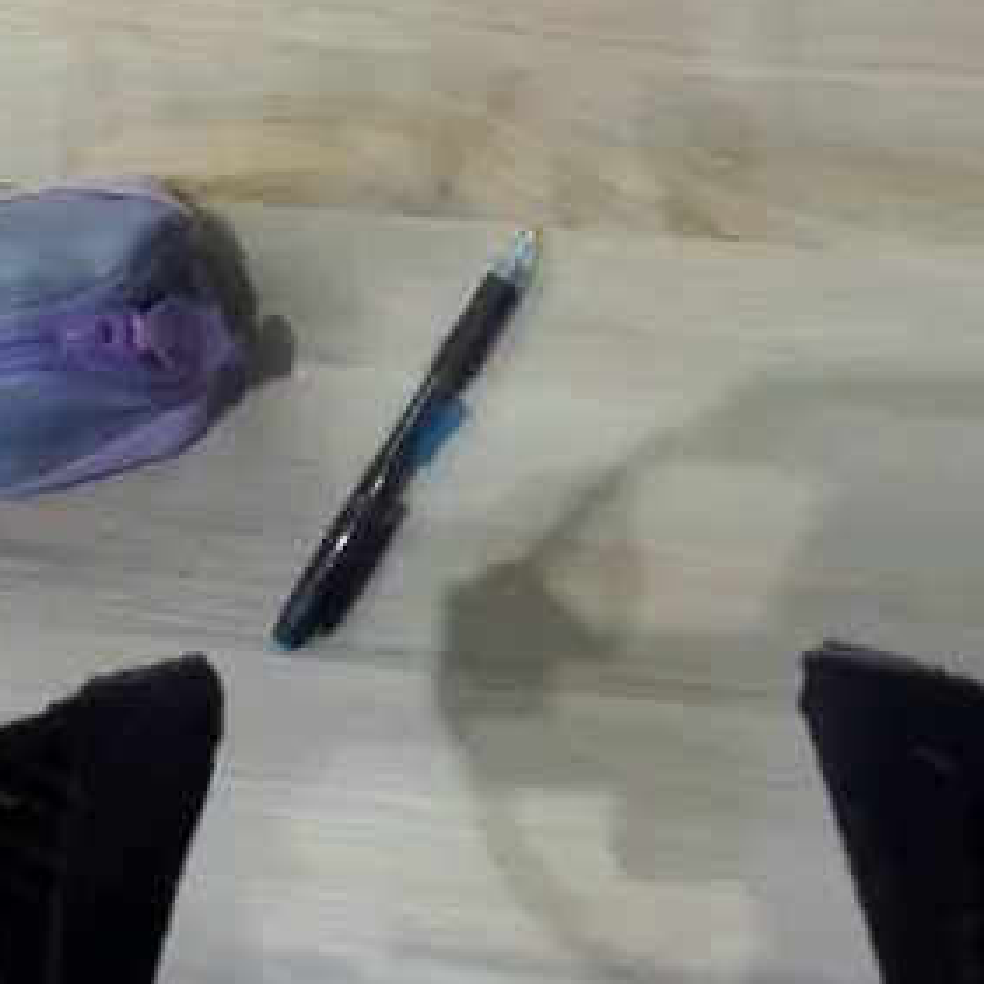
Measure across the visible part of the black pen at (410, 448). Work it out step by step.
Real size ≈ 14.2 cm
Opposite edges: (293, 644), (538, 236)
Size in pixels = sqrt((538 - 293)^2 + (644 - 236)^2) = 476 px
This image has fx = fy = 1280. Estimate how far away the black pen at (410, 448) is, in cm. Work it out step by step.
Depth = focal length * real size / size in pixels = 1280 * 14.2 / 476 = 38.2 cm
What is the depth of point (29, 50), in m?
0.394
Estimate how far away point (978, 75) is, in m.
0.362
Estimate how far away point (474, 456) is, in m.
0.386
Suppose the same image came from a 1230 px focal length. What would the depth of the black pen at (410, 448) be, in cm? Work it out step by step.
Depth = focal length * real size / size in pixels = 1230 * 14.2 / 476 = 36.7 cm
